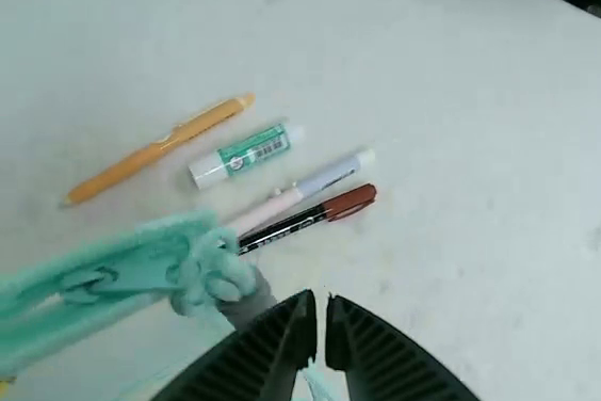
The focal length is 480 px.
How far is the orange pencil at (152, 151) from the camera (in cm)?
32.1
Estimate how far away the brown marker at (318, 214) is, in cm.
32.7
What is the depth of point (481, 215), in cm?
35.5
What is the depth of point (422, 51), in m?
0.383
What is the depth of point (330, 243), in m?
0.333
